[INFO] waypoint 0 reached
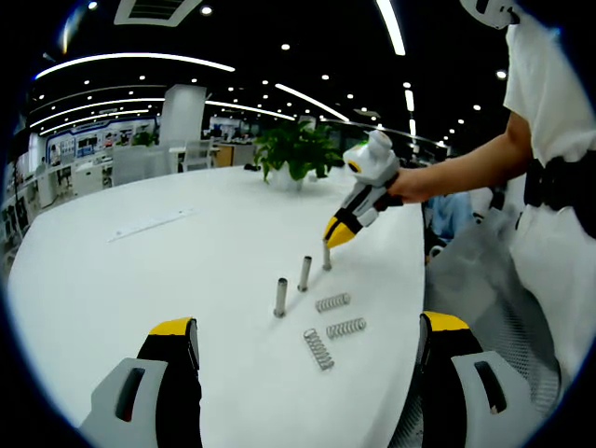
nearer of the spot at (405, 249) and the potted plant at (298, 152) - The spot at (405, 249).
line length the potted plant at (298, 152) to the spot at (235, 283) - 22.3 in.
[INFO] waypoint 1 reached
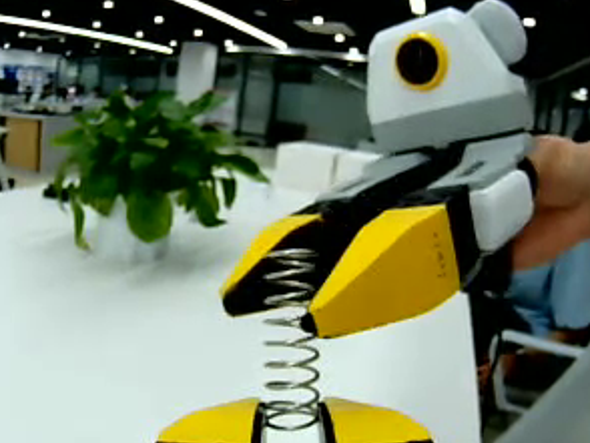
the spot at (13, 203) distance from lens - 35.7 in.
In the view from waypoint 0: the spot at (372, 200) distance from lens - 11.7 in.
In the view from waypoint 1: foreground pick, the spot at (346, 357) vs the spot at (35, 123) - The spot at (346, 357).
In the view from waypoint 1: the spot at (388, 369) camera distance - 19.5 in.
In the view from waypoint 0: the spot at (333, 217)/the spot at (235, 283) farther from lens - The spot at (333, 217).
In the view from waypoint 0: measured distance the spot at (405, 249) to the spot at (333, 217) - 10.4 in.
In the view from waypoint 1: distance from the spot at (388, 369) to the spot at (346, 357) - 2.2 in.
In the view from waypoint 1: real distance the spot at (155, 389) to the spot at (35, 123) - 173.2 in.
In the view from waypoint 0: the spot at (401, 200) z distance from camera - 12.2 in.
